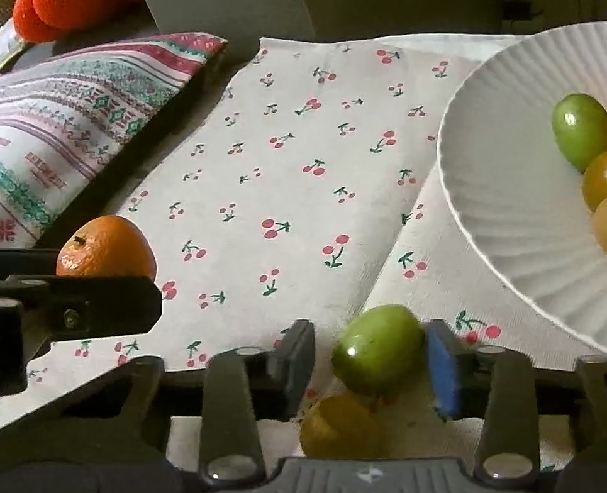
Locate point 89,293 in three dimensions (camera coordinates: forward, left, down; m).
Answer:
(0.117, 0.058, 0.013)

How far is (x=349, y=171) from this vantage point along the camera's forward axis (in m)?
0.247

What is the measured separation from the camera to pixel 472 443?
0.455ft

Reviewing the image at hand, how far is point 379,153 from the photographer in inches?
9.72

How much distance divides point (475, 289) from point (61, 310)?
14.7cm

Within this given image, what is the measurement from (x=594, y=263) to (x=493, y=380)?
8.9 centimetres

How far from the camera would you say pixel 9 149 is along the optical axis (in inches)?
11.20

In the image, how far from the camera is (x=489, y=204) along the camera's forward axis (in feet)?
0.519

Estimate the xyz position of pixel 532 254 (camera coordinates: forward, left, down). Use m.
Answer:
(0.141, -0.075, 0.003)

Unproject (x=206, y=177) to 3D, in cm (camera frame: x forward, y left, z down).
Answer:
(28.8, 6.1, -4.3)

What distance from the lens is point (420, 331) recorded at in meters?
0.158

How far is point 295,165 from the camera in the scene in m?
0.267

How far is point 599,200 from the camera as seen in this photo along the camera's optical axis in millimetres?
150

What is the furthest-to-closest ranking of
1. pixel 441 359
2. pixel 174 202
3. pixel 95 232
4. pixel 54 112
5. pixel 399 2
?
1. pixel 399 2
2. pixel 54 112
3. pixel 174 202
4. pixel 95 232
5. pixel 441 359

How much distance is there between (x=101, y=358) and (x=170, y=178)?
13.1 centimetres

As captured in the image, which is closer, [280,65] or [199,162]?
[199,162]

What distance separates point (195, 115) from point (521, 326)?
0.281m

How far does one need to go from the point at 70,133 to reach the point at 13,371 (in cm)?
25.7

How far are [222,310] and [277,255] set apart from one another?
0.037m

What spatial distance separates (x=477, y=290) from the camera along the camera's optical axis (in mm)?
175

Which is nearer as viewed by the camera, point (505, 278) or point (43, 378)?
point (505, 278)

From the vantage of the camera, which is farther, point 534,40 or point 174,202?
point 174,202

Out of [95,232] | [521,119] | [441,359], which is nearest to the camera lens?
[441,359]
